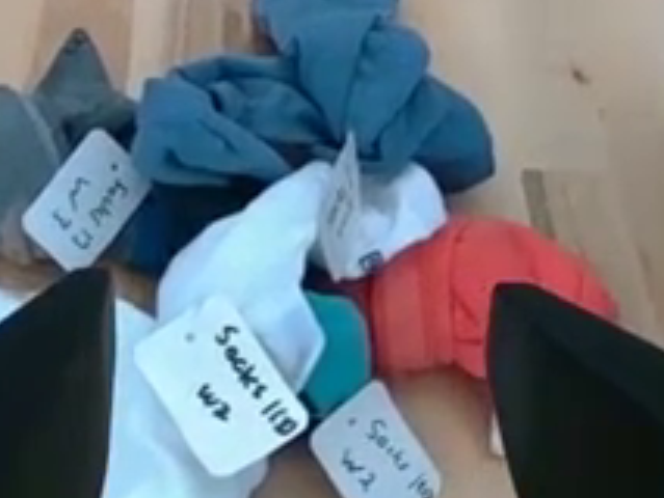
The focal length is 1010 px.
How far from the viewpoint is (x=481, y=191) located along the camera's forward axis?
455mm

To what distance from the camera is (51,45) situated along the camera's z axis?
461 mm

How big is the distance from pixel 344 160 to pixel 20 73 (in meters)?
0.17

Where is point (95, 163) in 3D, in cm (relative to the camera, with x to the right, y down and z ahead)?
(-9.1, -3.3, 37.6)

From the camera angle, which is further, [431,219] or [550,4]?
[550,4]

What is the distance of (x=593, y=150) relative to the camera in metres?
0.48

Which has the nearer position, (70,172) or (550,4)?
(70,172)

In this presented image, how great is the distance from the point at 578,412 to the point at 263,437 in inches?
8.86

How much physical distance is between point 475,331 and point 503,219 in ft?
0.17

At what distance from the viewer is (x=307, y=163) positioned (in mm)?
396

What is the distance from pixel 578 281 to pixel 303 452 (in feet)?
0.40

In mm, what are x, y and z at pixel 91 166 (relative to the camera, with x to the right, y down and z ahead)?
(-92, -31, 375)

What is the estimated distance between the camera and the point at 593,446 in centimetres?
8.9

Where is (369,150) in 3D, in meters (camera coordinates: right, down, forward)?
(0.013, -0.038, 0.391)

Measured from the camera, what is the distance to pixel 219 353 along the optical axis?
31.7cm

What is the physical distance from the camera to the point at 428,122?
404 millimetres

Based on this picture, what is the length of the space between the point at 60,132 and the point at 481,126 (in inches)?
6.77

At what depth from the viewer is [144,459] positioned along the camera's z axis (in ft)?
1.02

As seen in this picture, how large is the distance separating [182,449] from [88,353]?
0.765 ft

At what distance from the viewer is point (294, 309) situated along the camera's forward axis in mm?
323
